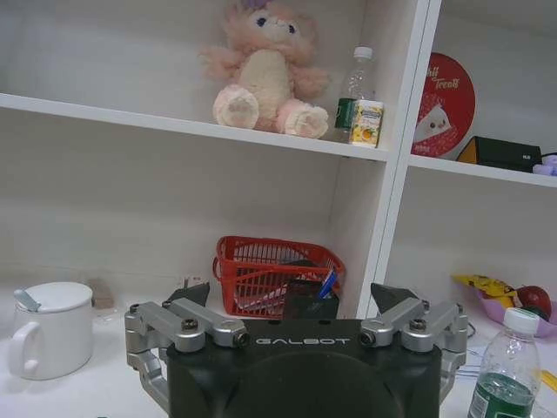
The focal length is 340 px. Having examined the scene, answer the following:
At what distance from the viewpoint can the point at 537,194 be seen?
88.0cm

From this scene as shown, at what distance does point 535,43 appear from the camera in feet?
2.609

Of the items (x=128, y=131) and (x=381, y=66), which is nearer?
(x=381, y=66)

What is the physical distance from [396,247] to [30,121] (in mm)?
872

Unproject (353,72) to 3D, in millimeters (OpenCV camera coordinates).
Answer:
(146, -256, 625)

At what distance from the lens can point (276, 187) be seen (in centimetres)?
78.6

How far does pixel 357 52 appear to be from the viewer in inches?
24.52

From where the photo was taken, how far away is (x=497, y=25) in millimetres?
770

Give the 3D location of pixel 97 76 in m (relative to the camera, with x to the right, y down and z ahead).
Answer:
(-0.364, -0.278, 0.692)

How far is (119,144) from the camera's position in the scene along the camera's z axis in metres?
0.724

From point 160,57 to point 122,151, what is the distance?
0.214 m

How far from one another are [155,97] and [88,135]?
162mm

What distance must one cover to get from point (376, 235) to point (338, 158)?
269mm

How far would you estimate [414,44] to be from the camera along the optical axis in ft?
1.723

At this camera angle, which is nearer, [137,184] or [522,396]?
[522,396]

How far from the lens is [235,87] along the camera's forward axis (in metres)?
0.569

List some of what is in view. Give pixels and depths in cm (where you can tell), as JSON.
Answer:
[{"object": "clear bottle", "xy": [506, 374]}, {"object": "red basket", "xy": [277, 274], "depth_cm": 63.1}, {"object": "white lidded mug", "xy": [49, 326], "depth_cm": 41.5}]

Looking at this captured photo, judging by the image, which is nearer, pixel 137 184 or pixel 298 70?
pixel 298 70
